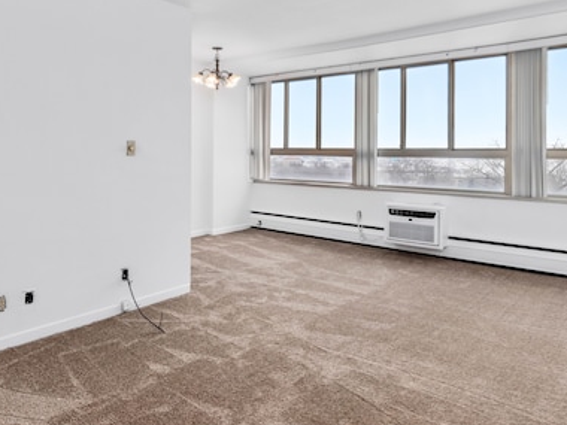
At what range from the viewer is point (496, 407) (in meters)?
2.56

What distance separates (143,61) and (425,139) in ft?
13.3

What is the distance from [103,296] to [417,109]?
4.76 metres

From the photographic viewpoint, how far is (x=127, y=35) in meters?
3.86

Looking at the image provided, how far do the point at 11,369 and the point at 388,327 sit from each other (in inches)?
104

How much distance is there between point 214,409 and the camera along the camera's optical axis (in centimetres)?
255

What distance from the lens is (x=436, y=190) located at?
250 inches

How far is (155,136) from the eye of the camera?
4.16m

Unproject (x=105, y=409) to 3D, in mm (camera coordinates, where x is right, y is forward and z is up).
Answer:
(-941, 2550, -1039)

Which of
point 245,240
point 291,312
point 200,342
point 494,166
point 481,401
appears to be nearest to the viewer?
point 481,401

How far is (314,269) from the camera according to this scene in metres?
5.55

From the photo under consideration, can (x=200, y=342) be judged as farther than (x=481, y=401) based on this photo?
Yes

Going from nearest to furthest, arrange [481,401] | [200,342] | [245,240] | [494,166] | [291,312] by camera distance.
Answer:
[481,401] → [200,342] → [291,312] → [494,166] → [245,240]

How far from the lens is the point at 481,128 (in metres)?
5.95

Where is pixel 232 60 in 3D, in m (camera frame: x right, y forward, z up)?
(-0.75, 6.80, 2.23)

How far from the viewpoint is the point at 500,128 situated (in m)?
5.80

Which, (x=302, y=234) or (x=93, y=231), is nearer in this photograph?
(x=93, y=231)

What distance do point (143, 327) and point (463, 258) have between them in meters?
4.09

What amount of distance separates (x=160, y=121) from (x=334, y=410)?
2.84m

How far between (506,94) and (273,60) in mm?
3108

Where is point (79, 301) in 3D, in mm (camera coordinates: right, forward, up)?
(-1594, 3745, -698)

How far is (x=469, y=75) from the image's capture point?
603 centimetres

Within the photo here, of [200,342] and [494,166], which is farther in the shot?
[494,166]
